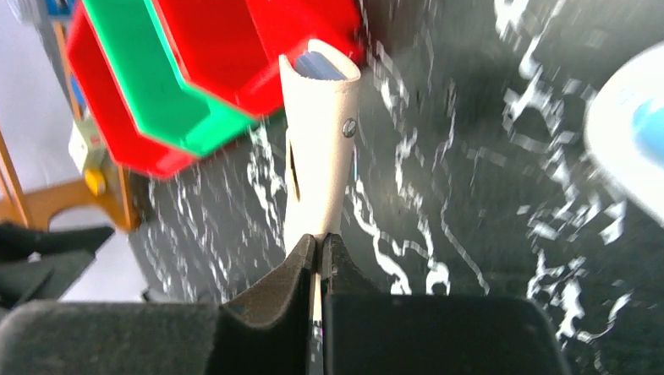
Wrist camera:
Query: So how far away from us is point <271, 128> in this picture?
Result: Roughly 13.8 inches.
Query: So how far away from us is point <485, 220> in this picture?
Result: Roughly 9.3 inches.
Query: So how far away from us is point <35, 8> in this picture?
Result: Roughly 18.5 inches.
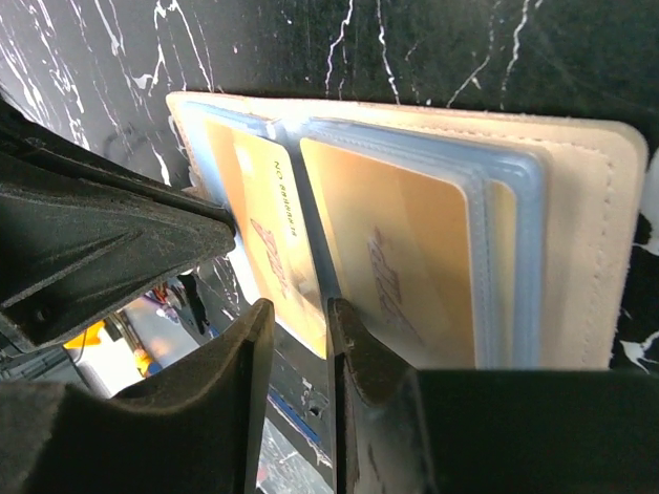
Query: So how far away from us is point <176, 382> in this picture?
Result: Roughly 3.0 inches.
Query: So how far away from us is point <114, 228> in this picture?
Result: Roughly 6.0 inches.
Query: So how far away from us is point <88, 245> in this picture?
Result: Roughly 6.0 inches.
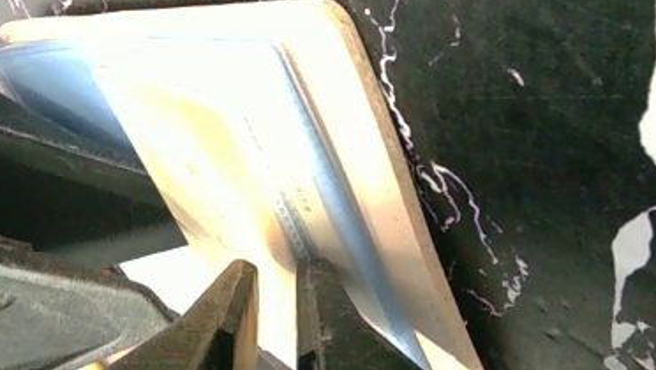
Query: So how far away from us is point <360, 150> in this picture?
Result: Roughly 4.8 inches.
Query: So how far away from us is point <268, 18> in this picture?
Result: Roughly 4.7 inches.
Query: So how far away from us is point <457, 34> in this picture?
Result: Roughly 3.7 inches.
